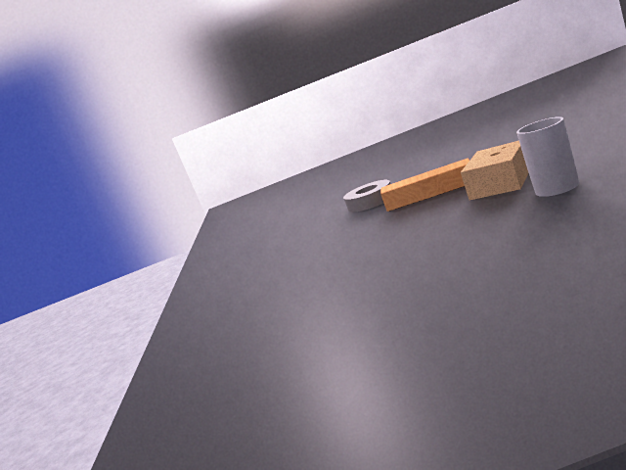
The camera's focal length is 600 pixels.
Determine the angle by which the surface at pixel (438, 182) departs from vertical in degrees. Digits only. 0
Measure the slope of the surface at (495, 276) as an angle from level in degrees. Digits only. 0
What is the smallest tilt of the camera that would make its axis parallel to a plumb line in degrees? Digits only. 76
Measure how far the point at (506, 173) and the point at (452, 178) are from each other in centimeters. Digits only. 10
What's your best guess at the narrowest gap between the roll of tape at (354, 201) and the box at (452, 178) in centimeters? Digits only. 2
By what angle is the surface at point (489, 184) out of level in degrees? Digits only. 90
